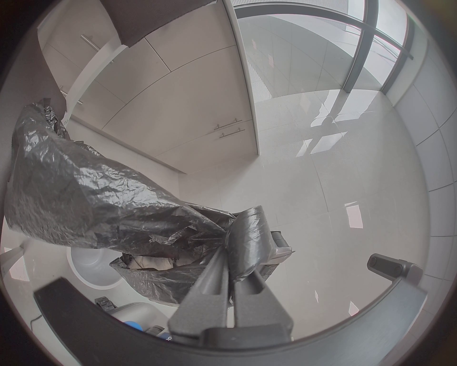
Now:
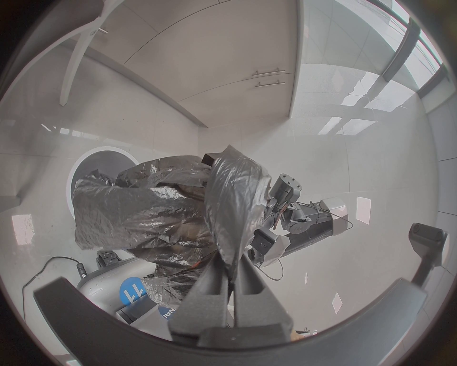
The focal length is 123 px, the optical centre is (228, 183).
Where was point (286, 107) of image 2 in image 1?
[253, 147]
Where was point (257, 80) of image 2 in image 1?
[220, 132]
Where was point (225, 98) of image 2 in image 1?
[196, 149]
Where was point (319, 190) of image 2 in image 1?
[298, 218]
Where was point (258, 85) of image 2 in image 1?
[222, 135]
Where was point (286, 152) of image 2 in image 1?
[260, 188]
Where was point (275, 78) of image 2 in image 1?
[236, 126]
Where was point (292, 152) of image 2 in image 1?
[266, 187]
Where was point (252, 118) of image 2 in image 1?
[225, 161]
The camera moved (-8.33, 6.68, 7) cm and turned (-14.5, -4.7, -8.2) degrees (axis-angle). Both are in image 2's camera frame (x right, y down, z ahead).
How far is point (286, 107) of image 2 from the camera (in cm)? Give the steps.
Same point in image 1: (253, 147)
Lens distortion: too large to triangulate
Estimated depth: about 69.5 cm
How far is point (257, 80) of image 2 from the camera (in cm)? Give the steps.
Same point in image 1: (220, 132)
Lens distortion: too large to triangulate
Estimated depth: about 49.1 cm
